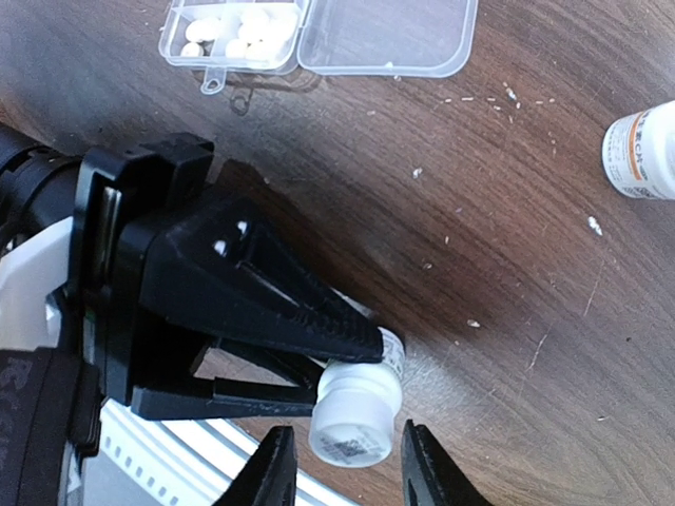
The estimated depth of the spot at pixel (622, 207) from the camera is 11.5 cm.
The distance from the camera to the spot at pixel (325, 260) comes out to 14.6 cm.
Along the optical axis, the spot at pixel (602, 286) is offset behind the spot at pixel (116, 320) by 3.3 cm.
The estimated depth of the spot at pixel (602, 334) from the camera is 12.4 cm.
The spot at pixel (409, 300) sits 14.1 cm from the camera.
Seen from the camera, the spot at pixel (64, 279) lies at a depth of 8.6 cm.
